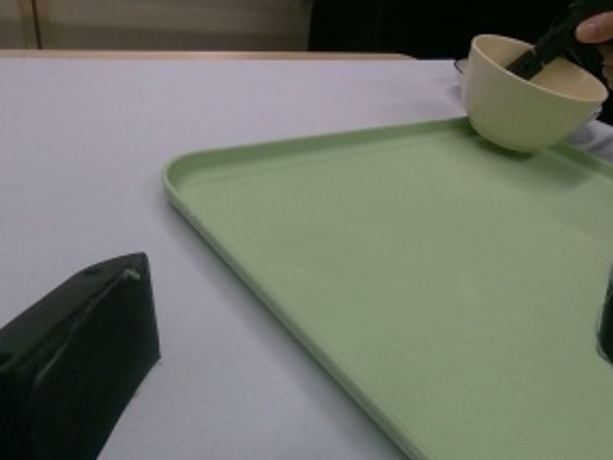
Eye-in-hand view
Distance, the tray at (478,293) to the bowl at (519,99), in millimetres? No need to be exact. Leave out the unit. 214
Distance, the point at (138,76) to the point at (435,209), in millimetres? No need to be exact. Leave out the unit. 276
Distance, the point at (407,218) to the point at (226,24), in millimetres? No need to be exact. Leave out the unit. 1551
